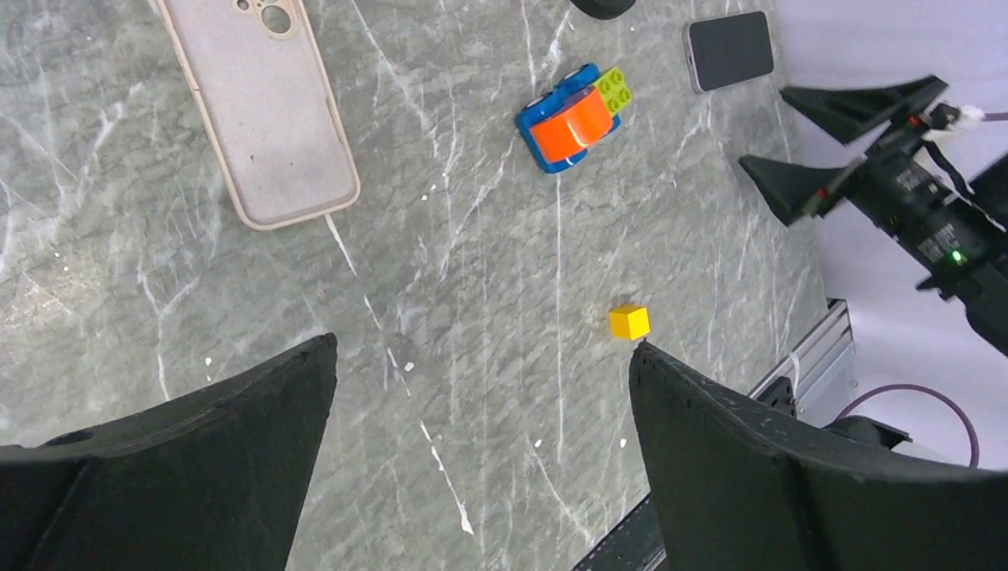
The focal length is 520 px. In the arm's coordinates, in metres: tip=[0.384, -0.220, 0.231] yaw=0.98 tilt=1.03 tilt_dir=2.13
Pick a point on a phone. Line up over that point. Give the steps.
Phone: pixel (246, 48)
Where the gripper would land: (304, 317)
Offset right in the image ≈ -0.038 m
Offset up in the image ≈ 0.160 m
Image right, in the arm's axes = (cos(yaw), sin(yaw)) = (cos(0.98), sin(0.98)) = (0.557, 0.830)
Image up, in the arm's axes = (-sin(yaw), cos(yaw)) = (-0.830, 0.557)
Move = offset right · image right + offset up · image up = -0.038 · (0.557, 0.830) + 0.160 · (-0.830, 0.557) = (-0.154, 0.058) m
New position = tip + move = (0.384, -0.220) + (-0.154, 0.058) = (0.230, -0.162) m
Length of the move = √((-0.154)² + 0.058²) = 0.165 m
Already lined up (within 0.02 m)? 0.165 ≥ 0.02, so no
